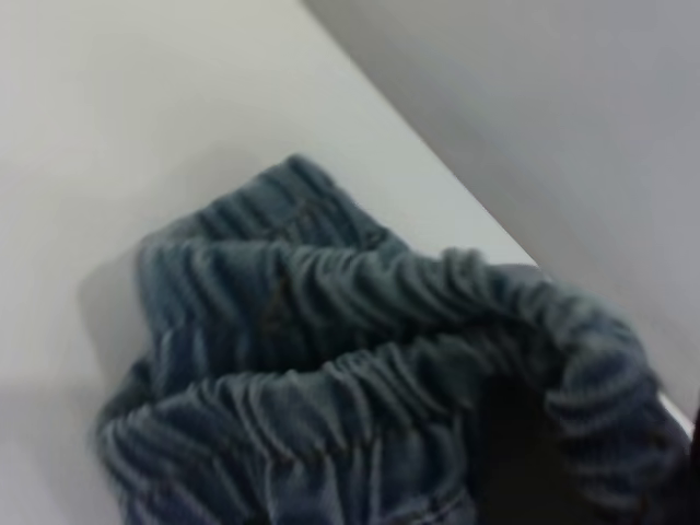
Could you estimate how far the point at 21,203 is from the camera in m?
0.185

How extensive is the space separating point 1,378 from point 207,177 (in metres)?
0.098

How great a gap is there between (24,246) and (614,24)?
301 mm

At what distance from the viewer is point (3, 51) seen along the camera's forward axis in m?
0.200

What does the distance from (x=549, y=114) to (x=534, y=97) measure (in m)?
0.013

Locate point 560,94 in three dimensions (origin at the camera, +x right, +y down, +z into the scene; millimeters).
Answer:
(114, -99, 380)

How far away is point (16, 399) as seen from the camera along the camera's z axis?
0.164m

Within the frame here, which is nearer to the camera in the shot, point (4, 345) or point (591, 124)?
point (4, 345)

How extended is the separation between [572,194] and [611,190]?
0.023 metres

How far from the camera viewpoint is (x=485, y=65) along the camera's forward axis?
387 mm

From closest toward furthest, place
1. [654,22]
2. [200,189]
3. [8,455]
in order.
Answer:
[8,455] → [200,189] → [654,22]

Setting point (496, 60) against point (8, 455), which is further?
point (496, 60)

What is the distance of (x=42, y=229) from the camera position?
186mm

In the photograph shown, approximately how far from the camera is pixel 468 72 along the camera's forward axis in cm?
39.4

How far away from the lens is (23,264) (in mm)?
178

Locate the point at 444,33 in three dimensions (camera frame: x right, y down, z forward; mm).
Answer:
(50, -135, 384)

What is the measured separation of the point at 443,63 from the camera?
0.398 metres

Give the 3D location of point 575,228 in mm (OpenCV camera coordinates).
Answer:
(139, -27, 430)

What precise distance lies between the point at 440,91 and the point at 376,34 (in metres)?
0.051

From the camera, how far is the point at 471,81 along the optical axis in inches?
15.62

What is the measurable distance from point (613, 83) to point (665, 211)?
85 millimetres

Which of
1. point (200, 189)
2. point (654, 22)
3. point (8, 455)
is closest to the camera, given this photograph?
point (8, 455)

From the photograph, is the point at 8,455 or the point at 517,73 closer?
the point at 8,455
